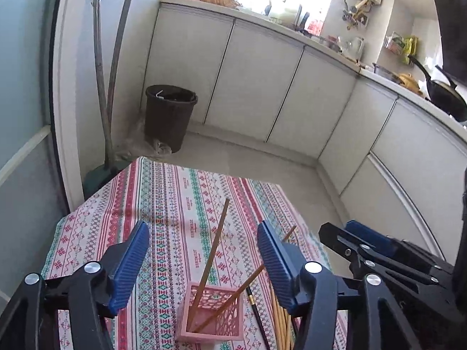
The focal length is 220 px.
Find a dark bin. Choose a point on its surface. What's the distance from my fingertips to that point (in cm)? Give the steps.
Where the fingertips would meet: pixel (204, 228), depth ≈ 13.1 cm
Dark bin: pixel (170, 103), depth ≈ 92.0 cm
Ahead = object depth − fingertip depth = 92.0 − 13.1 = 78.9 cm
Right of the fingertips ≈ -15.1 cm
Down from the fingertips ≈ -33.1 cm
Distance = √(ahead² + right² + down²) = √(78.9² + (-15.1)² + (-33.1)²) = 86.9 cm
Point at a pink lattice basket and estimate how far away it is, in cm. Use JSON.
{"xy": [227, 327], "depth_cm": 25.2}
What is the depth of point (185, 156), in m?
1.128
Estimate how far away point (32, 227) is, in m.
0.289
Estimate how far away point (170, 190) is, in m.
0.522
